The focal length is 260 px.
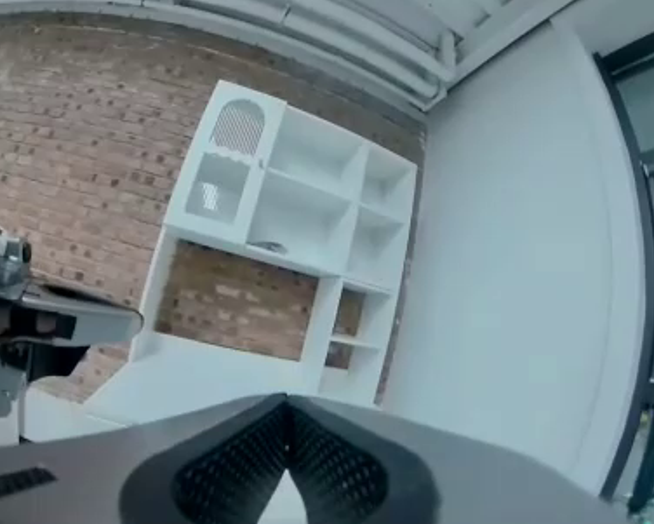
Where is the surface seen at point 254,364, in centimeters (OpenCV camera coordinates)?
(-32.4, 47.0, 111.5)

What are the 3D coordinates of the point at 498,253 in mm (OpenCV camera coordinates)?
(771, -42, 1089)

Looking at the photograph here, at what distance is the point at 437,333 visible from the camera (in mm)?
1273

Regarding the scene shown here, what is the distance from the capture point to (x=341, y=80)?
1.526 m

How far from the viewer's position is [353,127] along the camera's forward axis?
1.519 metres

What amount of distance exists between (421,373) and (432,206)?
0.974 meters

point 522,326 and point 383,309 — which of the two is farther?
point 383,309

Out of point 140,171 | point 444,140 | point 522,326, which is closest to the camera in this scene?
point 522,326

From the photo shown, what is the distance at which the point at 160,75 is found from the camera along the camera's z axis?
1084 mm

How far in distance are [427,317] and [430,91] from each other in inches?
53.16

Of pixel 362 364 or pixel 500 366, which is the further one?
pixel 362 364

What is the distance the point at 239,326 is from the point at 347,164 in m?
0.968

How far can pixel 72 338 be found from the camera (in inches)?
5.40

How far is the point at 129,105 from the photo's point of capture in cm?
101.6

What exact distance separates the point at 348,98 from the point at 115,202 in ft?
4.802

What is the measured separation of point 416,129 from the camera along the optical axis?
1.748 m

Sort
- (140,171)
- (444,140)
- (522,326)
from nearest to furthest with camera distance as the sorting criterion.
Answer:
1. (522,326)
2. (140,171)
3. (444,140)

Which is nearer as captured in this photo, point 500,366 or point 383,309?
point 500,366

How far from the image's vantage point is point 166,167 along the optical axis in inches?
42.79

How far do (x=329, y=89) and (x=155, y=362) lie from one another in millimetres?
1719

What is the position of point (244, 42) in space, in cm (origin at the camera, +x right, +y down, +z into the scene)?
(-47.0, -134.9, 128.7)

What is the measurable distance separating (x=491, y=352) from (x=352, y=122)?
143.5cm

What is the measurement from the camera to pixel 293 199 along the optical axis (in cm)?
120.4
